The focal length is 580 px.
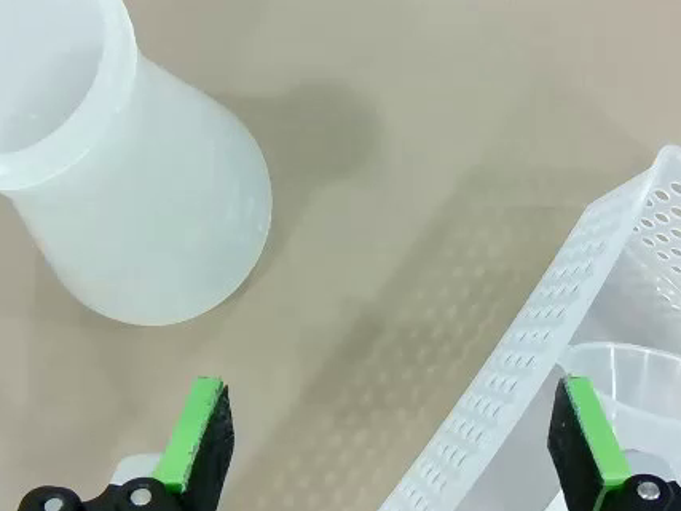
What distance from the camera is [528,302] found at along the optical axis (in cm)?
26.4

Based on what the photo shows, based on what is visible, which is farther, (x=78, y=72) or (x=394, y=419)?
(x=394, y=419)

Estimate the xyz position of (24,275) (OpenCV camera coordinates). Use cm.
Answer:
(-15.0, 1.1, 24.5)

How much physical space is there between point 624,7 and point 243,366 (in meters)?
0.289

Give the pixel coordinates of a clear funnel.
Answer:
(664, 393)

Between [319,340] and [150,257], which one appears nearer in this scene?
[150,257]

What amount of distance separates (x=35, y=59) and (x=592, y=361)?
0.897 ft

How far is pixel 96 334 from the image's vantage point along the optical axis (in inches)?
9.76

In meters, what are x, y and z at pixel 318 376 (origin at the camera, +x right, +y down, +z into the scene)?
(-0.010, 0.055, 0.258)

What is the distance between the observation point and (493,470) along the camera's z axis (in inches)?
10.39

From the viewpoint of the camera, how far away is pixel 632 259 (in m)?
0.278

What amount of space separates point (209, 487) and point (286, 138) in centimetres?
18.1

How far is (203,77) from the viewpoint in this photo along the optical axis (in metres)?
0.260

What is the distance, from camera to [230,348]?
0.834 ft

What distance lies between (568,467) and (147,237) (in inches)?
5.02

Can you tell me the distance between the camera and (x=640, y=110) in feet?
0.934

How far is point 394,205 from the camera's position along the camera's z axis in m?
0.266

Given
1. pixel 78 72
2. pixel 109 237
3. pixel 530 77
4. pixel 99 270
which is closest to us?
pixel 78 72
